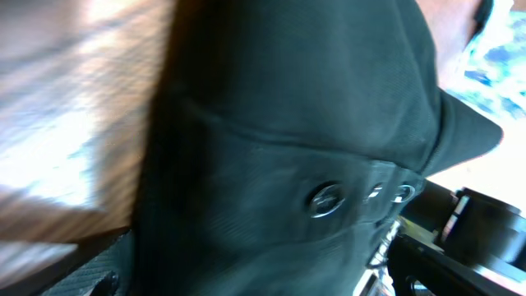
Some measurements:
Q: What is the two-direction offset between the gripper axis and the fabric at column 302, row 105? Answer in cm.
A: right 1.3, up 4.6
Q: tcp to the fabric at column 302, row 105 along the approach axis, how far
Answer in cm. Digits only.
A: 1.5
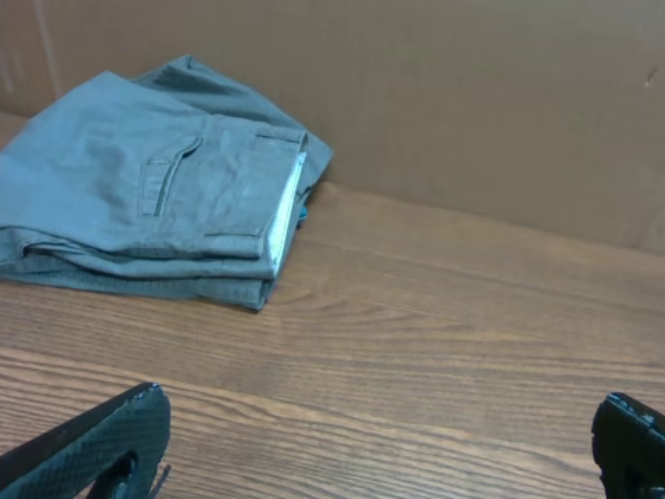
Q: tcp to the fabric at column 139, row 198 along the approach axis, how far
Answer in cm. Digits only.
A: 28.7
